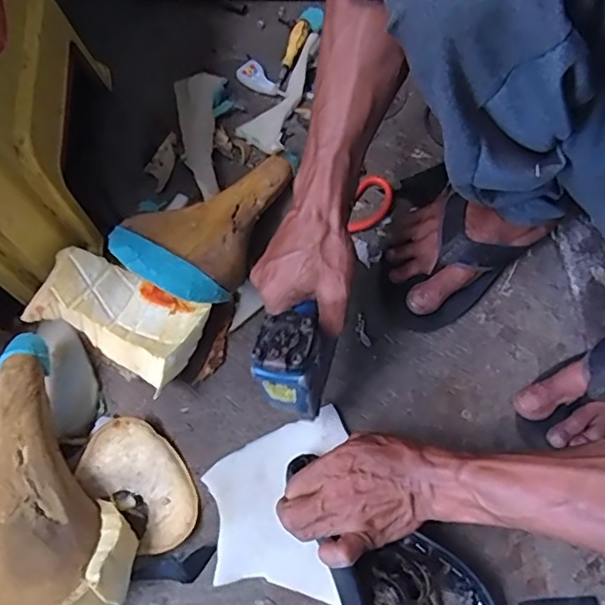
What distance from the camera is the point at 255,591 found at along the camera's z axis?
0.51m

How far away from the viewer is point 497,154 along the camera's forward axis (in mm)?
398

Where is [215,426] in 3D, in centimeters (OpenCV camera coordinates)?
(-8.8, 12.5, 57.4)

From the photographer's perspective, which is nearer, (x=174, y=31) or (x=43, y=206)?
(x=43, y=206)

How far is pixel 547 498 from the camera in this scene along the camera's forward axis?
0.39 metres

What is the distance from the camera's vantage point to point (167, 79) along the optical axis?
0.80 meters

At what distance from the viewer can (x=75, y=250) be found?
58.5cm

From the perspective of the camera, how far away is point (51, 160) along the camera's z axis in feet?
1.82

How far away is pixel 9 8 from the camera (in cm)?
55.5

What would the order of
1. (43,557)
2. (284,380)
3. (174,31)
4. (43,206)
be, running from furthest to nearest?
(174,31)
(43,206)
(43,557)
(284,380)

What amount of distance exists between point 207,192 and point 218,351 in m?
0.19

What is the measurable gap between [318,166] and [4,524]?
1.289 ft

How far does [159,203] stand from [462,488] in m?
0.47

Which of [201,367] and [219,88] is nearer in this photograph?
[201,367]

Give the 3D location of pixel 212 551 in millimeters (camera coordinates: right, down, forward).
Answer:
(-83, 229, 521)

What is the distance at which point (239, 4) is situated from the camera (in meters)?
0.83

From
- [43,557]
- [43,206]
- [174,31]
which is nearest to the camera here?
[43,557]

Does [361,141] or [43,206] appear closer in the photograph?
[361,141]

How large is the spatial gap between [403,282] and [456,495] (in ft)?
0.82

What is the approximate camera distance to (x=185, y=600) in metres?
0.51

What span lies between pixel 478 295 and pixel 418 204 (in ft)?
0.45

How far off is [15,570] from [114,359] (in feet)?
0.67

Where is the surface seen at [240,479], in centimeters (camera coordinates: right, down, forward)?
(-5.9, 17.0, 54.3)
